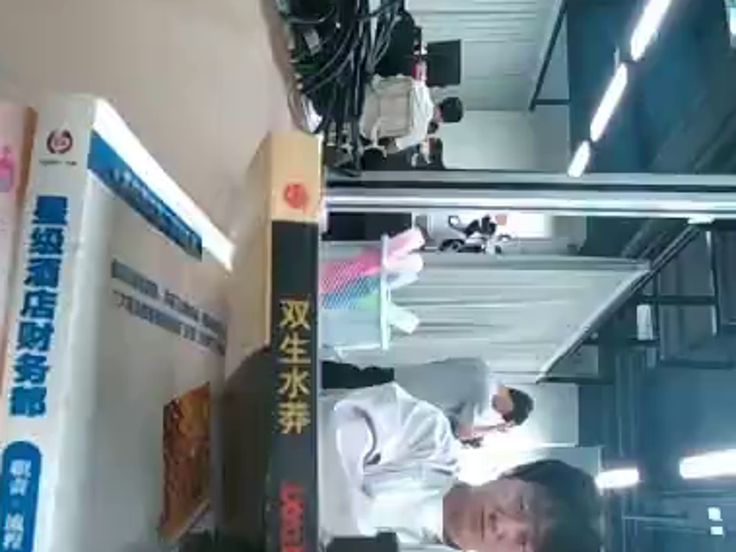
### Checking: how far is the person @ (453, 479) from my camera right now? Answer in meters.
1.35

### How far away does the point at (80, 127) sit from the point where this was shot? Answer in meters.
0.17

### Distance from camera: which is greater, the point at (509, 335) or the point at (164, 55)?
point at (509, 335)

### Say whether the point at (80, 329) is located less than 0.08 m from the camera that shot this.
no

